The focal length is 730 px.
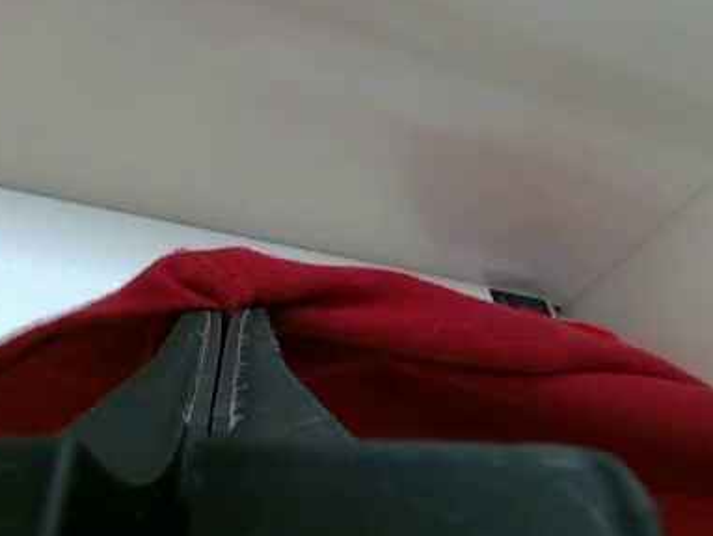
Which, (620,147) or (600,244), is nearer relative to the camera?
(620,147)

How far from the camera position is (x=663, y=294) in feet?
3.586

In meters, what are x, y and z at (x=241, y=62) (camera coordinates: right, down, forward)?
(-0.114, -0.204, 0.710)

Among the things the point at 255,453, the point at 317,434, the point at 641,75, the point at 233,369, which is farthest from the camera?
the point at 641,75

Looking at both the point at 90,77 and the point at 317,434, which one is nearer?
the point at 317,434

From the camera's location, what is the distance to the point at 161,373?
101 mm

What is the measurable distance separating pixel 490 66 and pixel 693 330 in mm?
500

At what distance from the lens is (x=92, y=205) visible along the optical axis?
82.0 cm

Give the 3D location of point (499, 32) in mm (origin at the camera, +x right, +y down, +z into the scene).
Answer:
(142, -237, 748)

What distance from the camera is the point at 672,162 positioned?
96.6 cm

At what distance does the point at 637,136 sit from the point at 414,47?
0.331 meters

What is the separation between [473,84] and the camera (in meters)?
0.797

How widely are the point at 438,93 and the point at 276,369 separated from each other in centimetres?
72.7

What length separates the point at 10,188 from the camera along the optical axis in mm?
776

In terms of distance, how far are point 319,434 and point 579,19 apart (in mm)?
759

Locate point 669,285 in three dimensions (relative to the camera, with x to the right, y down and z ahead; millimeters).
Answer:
(433, 23, 1087)

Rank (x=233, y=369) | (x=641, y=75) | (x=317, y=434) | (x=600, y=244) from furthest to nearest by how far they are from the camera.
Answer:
(x=600, y=244) > (x=641, y=75) > (x=233, y=369) > (x=317, y=434)

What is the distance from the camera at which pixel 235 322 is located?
0.421 feet

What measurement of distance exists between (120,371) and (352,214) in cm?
78.6

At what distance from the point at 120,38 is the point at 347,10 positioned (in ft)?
0.711

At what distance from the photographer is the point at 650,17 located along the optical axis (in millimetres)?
772

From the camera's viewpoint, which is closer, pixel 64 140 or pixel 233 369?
pixel 233 369

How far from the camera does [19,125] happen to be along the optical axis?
27.97 inches
